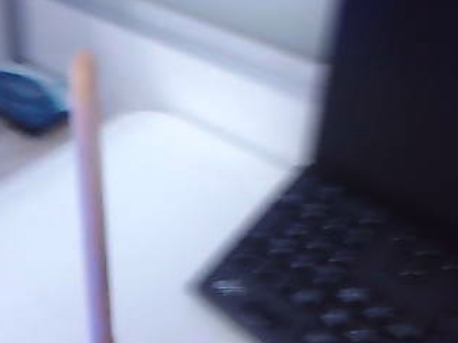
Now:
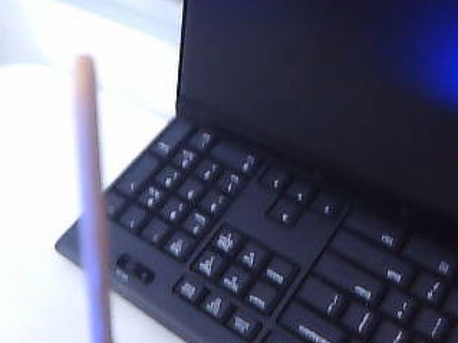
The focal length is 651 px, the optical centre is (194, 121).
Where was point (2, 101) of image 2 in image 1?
[129, 146]
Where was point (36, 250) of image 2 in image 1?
[169, 291]
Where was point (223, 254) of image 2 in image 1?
[346, 307]
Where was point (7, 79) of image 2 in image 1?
[133, 125]
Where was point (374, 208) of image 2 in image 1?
out of view
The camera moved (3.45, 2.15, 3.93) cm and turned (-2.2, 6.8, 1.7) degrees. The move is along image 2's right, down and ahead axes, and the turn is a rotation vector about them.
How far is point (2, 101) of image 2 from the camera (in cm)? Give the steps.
In image 1: (129, 146)
Lens distortion: small
With the camera's turn undone = (129, 146) rotated by (2.2, -6.8, -1.7) degrees = (50, 124)
Shift in x = 50 − 2 = 48 px
Pixels from centre = 50 − 194 = -144 px
Depth = (focal length × move right − pixels from centre × move ahead) / shift = (651 × 3.45 − (-144) × 3.93) / 48 = (2245.95 − (-565.92)) / 48 = 2811.87 / 48 = 58.6 cm
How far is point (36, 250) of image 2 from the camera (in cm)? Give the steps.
In image 1: (169, 291)
Lens distortion: small
With the camera's turn undone = (169, 291) rotated by (2.2, -6.8, -1.7) degrees = (96, 268)
Shift in x = 96 − 36 = 60 px
Pixels from centre = 96 − 194 = -98 px
Depth = (focal length × move right − pixels from centre × move ahead) / shift = (651 × 3.45 − (-98) × 3.93) / 60 = (2245.95 − (-385.14)) / 60 = 2631.09 / 60 = 43.9 cm
